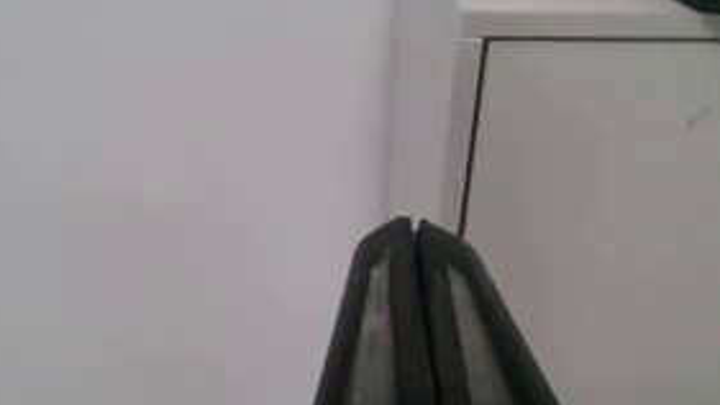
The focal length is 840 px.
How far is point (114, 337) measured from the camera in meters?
0.735

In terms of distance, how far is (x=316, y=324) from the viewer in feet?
2.386

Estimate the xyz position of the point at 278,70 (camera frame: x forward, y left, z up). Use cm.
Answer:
(58.5, 5.7, 8.9)

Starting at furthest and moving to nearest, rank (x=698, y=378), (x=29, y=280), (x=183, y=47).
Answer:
(x=29, y=280), (x=183, y=47), (x=698, y=378)

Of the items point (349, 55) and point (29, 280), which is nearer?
point (349, 55)

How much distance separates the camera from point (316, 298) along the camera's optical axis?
711 millimetres

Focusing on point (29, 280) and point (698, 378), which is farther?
point (29, 280)

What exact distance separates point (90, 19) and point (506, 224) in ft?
1.168

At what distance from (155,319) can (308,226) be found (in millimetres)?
170

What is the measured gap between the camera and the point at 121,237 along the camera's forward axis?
2.193 ft

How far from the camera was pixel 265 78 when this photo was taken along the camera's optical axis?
0.588 m

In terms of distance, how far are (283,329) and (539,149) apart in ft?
1.540

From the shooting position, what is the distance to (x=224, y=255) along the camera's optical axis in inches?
26.85

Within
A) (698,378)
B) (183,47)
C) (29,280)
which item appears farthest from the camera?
(29,280)

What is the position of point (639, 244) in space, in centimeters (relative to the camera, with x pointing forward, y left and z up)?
(33.9, -11.1, -1.7)

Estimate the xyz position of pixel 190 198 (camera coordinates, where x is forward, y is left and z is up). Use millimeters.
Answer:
(647, 131, 2)

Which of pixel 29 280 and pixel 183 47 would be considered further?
pixel 29 280

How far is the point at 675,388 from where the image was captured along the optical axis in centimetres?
40.0

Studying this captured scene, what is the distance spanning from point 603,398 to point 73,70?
1.335ft

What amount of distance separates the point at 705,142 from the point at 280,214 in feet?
1.303

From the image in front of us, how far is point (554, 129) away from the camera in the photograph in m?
0.301

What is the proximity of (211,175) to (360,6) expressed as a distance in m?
0.172

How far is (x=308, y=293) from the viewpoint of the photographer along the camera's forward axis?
2.331 ft
